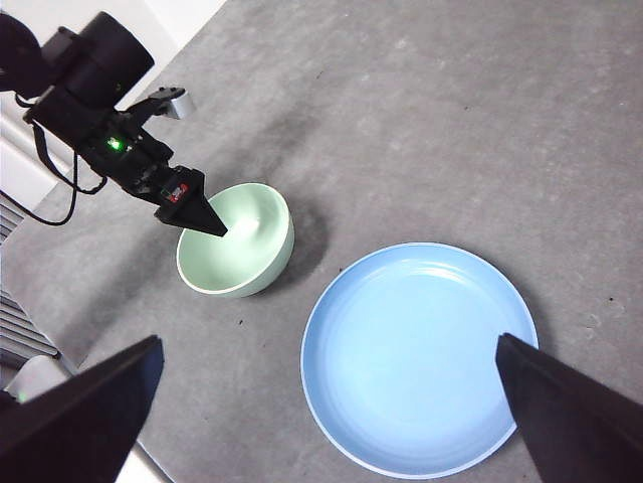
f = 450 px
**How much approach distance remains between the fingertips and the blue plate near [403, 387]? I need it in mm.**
Something like 210 mm.

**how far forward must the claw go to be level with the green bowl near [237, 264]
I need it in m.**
Something like 0.371 m.

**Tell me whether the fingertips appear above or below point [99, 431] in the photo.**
The fingertips appear above point [99, 431] in the photo.

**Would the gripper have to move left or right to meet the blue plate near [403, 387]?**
The answer is right.

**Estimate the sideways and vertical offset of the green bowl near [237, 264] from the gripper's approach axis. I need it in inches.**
Go 4.2 in to the left and 5.6 in down.

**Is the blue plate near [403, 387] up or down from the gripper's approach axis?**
Move down.

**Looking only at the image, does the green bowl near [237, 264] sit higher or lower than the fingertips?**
In the image, the green bowl near [237, 264] appears higher than the fingertips.

